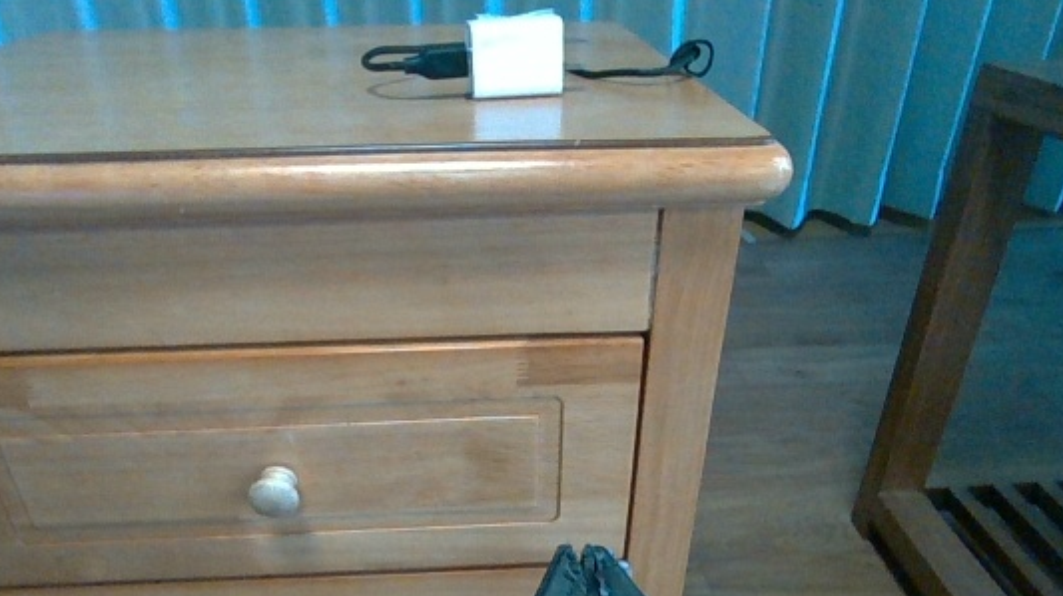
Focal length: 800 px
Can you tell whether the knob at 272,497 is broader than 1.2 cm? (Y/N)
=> Y.
